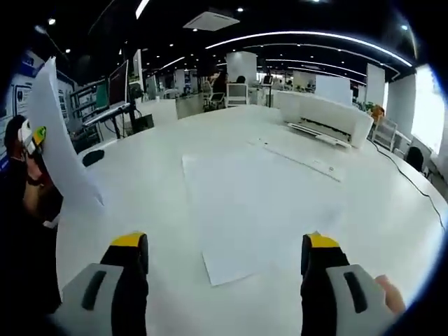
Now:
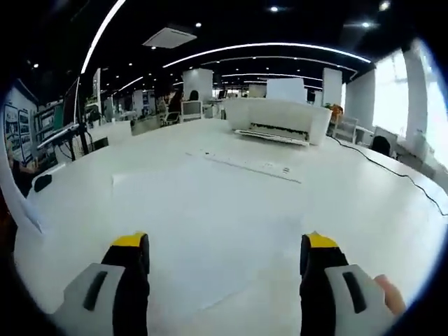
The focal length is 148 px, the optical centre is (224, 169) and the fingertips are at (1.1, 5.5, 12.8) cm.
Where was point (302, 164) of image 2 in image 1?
[344, 165]
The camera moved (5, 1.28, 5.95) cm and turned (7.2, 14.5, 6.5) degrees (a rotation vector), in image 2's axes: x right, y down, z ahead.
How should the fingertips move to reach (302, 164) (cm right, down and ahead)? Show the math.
In image 1: (344, 165)
Lens distortion: too large to triangulate
Depth ~ 31.8 cm
Right of the camera ~ 18.7 cm
Down from the camera ~ -1.2 cm
From the fingertips = (right, down, depth) - fingertips = (18.7, -1.2, 31.8) - (1.1, 5.5, 12.8) = (17.6, -6.7, 19.0) cm
Would closing now pinch that exact spot? no
